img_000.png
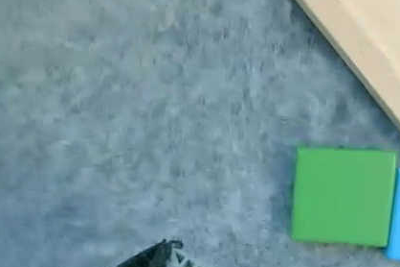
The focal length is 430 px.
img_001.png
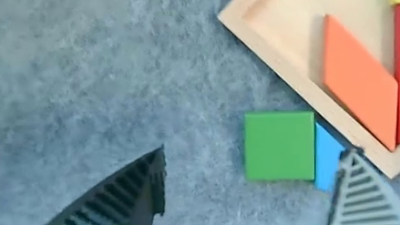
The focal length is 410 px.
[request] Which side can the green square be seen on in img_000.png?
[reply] right
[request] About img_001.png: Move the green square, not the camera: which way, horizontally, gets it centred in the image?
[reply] left
